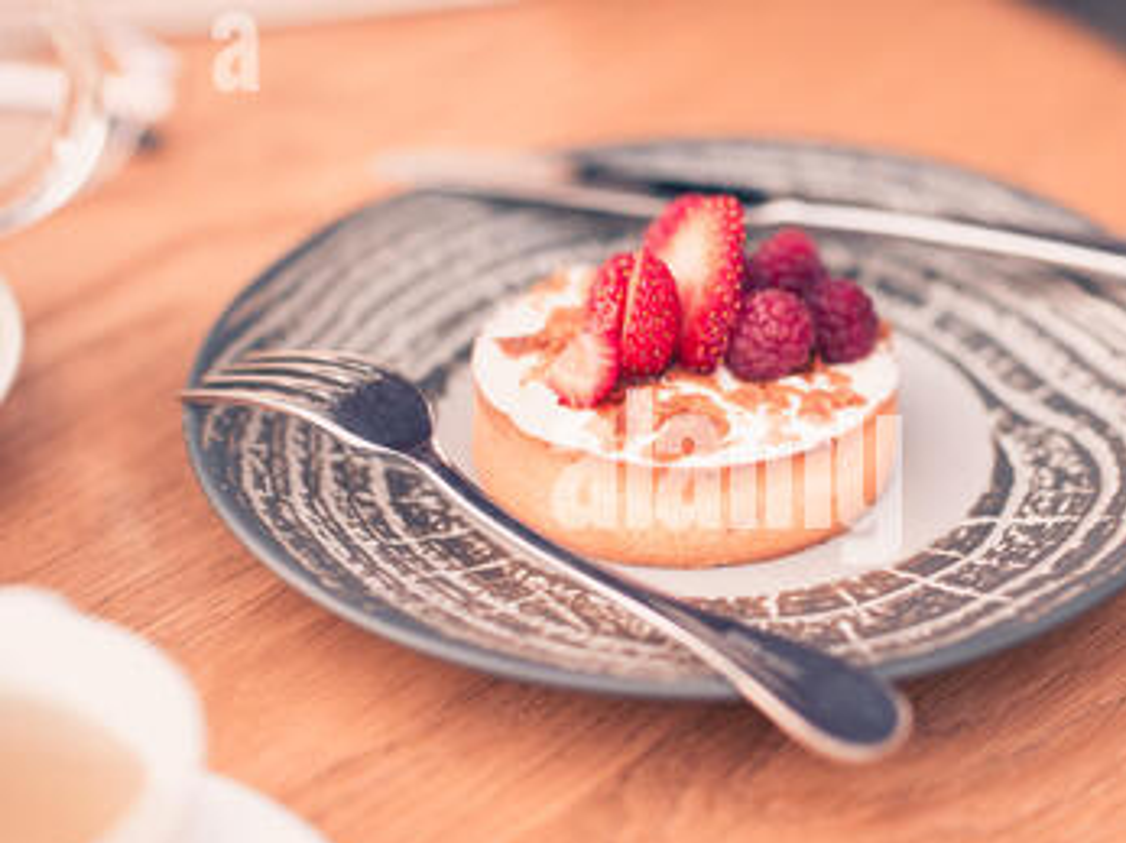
The strawberry near (702, 270) — depth (millimetres)? Answer in a sentence.
Its depth is about 483 millimetres.
How much further from the lens than the fork near (709, 637) is the dessert tart near (689, 397) (millimetres)? Answer in a sentence.
I'd say 75 millimetres.
From the camera, how far is the silver knife near (786, 212) (millimetres)? Tell me briefly.
Roughly 559 millimetres from the viewpoint.
Using depth, how far is the dessert tart near (689, 397) from the strawberry near (702, 270) (millimetres)? Answer in a sentence.
They're about 26 millimetres apart.
Would you say the spot at (968, 377) sits under 300 millimetres away from the camera?
Nope.
